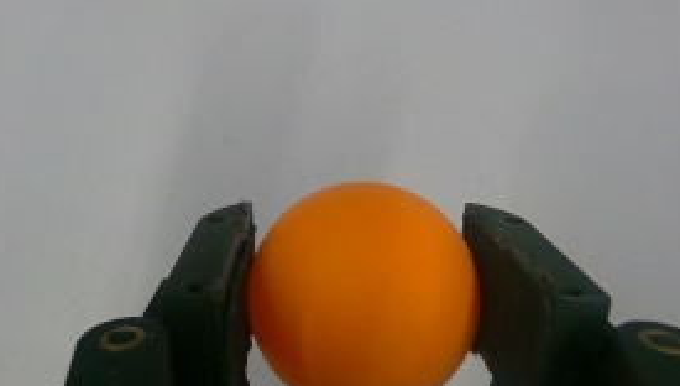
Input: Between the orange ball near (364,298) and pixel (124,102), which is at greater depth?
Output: pixel (124,102)
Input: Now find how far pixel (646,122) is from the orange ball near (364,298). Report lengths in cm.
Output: 21.8 centimetres
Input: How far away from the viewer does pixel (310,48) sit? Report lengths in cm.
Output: 27.9 centimetres
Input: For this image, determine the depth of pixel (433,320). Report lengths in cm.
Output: 8.0 centimetres
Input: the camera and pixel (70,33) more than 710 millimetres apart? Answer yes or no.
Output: no
